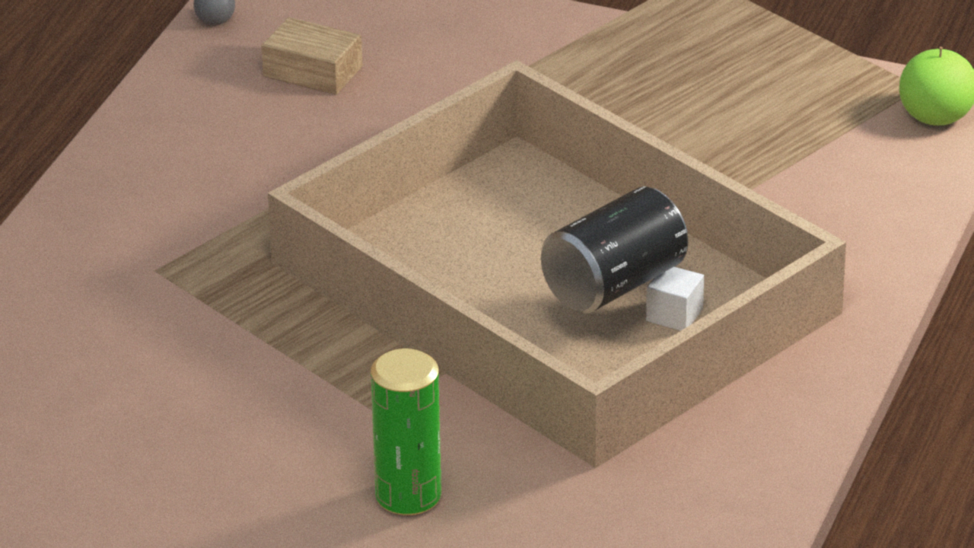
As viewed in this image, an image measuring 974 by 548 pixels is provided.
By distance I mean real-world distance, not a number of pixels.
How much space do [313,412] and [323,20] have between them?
1.994 feet

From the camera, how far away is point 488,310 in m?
3.25

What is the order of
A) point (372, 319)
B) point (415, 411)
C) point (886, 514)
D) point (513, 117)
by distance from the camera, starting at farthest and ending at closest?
point (886, 514) → point (513, 117) → point (372, 319) → point (415, 411)

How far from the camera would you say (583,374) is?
305.6cm

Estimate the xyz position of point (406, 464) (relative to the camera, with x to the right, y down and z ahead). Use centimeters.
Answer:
(-6.4, 15.1, 299.6)

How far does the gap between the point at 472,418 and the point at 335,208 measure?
287 mm

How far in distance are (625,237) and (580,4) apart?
0.55 metres

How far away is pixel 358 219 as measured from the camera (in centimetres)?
335.3

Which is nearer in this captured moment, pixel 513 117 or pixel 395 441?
pixel 395 441

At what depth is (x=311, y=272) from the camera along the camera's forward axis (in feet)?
10.73

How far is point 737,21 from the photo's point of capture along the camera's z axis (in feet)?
11.89

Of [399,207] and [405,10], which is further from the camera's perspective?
[405,10]

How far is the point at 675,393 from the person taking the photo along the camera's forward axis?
3114 mm

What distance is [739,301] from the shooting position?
3134 millimetres

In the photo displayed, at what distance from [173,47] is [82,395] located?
0.54m

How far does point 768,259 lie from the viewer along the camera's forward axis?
3.27 m

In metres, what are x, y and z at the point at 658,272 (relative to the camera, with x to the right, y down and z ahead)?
(0.145, -0.002, 3.191)
